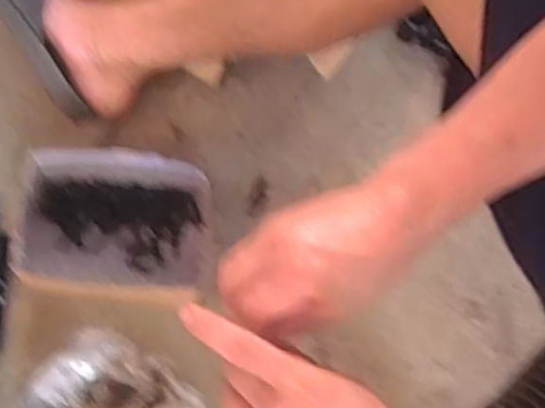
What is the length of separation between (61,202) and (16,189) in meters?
0.05

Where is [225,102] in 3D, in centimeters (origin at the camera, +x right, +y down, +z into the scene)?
(-6.0, -12.0, 76.2)

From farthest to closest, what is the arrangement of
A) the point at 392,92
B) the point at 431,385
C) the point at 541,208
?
the point at 392,92, the point at 431,385, the point at 541,208

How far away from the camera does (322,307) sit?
0.41 meters

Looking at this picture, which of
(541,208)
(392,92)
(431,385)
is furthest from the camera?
(392,92)

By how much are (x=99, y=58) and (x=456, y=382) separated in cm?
52.5

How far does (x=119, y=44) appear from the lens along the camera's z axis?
26.60 inches

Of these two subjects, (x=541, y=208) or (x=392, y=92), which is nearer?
(x=541, y=208)

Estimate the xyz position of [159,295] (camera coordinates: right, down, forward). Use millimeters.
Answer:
(-114, 93, 616)

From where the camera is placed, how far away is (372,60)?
800mm

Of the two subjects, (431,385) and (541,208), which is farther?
(431,385)

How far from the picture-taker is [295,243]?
39.8 cm

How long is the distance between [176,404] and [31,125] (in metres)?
0.38

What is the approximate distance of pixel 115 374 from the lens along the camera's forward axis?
63.3 centimetres

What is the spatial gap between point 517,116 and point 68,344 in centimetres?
48.5

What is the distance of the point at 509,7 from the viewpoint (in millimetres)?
498

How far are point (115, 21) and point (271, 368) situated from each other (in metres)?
0.45

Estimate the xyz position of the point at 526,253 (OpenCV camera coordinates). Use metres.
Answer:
(0.177, 0.037, 0.487)

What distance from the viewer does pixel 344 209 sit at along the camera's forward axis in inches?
16.33

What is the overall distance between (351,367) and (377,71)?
1.156 feet

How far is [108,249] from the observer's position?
693 mm

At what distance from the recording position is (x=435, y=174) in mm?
403
